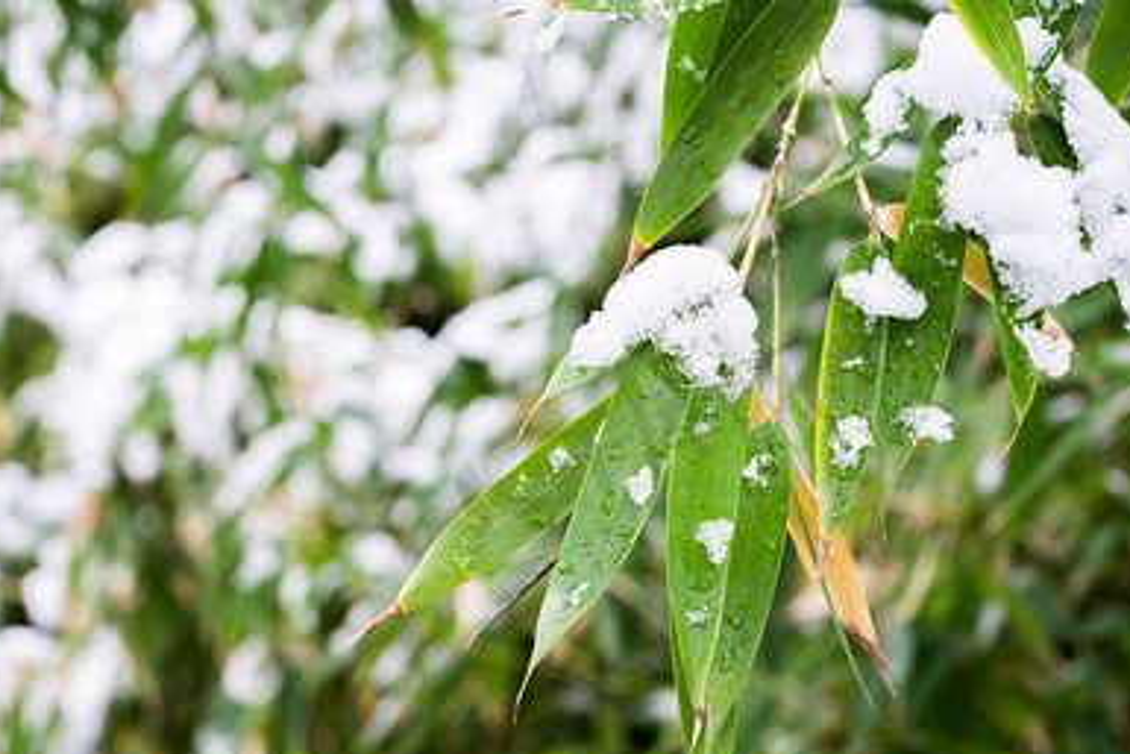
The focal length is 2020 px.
Does a 3.1 inches opening suffice to grasp the clump of snow seen at 676,318 across its width? Write 1 for yes and 0 for no. -> 1
How far is it from the thin twig seen at 843,136 over to the drooping leaf seen at 934,327? In inches, please. Digits only. -> 2
Is the drooping leaf seen at 934,327 small enough across to fit a 2 inches opening? Write 1 for yes and 0 for no. -> 1
